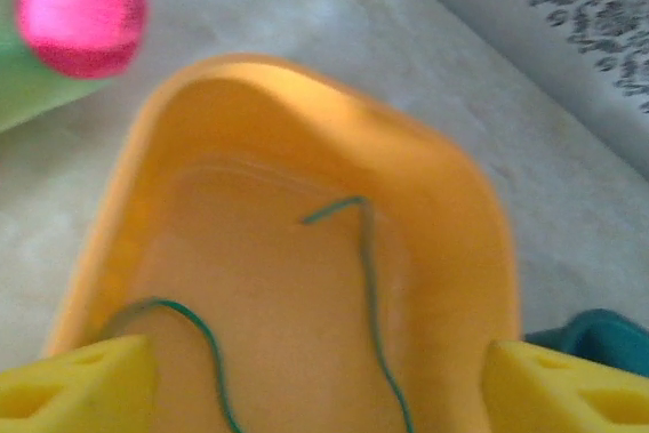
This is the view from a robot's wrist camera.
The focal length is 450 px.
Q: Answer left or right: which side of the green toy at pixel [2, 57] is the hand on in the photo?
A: right
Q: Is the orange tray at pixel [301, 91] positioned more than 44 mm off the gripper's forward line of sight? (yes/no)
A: no
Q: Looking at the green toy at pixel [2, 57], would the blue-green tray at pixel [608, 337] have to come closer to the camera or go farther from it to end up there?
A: closer
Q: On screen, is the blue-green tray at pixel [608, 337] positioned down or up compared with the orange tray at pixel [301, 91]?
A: down
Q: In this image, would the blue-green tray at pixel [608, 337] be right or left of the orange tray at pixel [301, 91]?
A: right
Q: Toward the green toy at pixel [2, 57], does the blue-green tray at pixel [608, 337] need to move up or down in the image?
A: up
